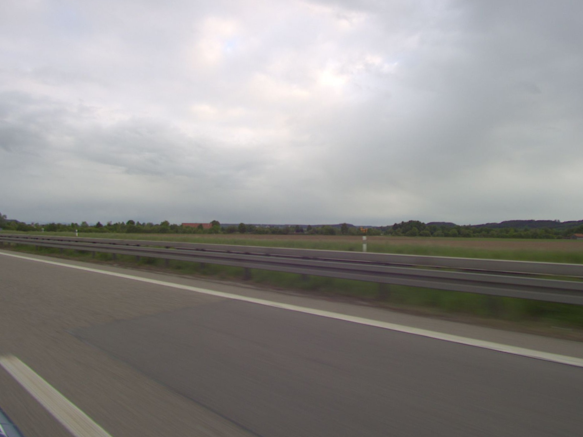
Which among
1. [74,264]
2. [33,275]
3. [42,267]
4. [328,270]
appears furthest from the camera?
[74,264]

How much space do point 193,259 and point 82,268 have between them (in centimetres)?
468

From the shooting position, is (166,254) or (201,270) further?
(166,254)

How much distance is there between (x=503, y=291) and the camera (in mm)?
5748

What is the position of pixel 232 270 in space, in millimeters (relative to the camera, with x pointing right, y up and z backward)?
(-1703, -1443, -11061)

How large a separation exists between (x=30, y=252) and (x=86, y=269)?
417 inches

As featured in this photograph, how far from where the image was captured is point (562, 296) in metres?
5.29

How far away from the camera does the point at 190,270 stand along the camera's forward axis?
1148 cm

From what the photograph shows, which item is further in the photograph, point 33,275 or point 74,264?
point 74,264

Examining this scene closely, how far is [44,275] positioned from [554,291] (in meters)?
12.7

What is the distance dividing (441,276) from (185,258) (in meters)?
7.53

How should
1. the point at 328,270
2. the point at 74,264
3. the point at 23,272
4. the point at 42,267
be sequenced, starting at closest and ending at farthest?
the point at 328,270, the point at 23,272, the point at 42,267, the point at 74,264

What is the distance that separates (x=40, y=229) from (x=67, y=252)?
62048mm

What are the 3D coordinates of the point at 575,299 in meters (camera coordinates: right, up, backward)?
(3.84, -1.07, -5.18)

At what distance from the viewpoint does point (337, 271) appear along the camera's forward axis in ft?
25.6

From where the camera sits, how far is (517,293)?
18.4 feet

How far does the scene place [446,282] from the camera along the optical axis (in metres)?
6.28

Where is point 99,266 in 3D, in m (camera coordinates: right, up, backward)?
(-6.94, -1.66, -13.86)

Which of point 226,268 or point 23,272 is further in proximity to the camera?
point 23,272

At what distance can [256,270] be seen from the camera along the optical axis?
10626 millimetres

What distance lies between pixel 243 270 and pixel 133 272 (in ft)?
12.2

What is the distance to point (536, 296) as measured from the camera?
5.46 metres

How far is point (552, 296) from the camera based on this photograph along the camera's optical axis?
17.5ft
